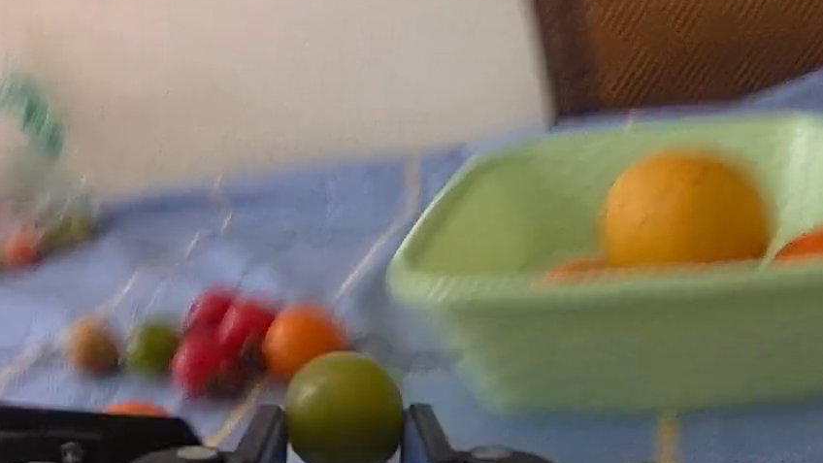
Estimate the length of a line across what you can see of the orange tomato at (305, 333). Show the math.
Physical span ~ 3.1 cm
Edge pixels: (263, 356), (333, 318)
Span in pixels = sqrt((333 - 263)**2 + (356 - 318)**2) = 80 px
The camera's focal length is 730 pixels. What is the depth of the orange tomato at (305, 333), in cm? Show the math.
Depth = focal length * physical span / span in pixels = 730 * 3.1 / 80 = 28.3 cm
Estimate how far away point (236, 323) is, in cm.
30.1
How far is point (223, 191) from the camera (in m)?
0.57
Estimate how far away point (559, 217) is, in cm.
33.7
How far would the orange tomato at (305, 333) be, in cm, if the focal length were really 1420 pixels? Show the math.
Depth = focal length * physical span / span in pixels = 1420 * 3.1 / 80 = 55.0 cm
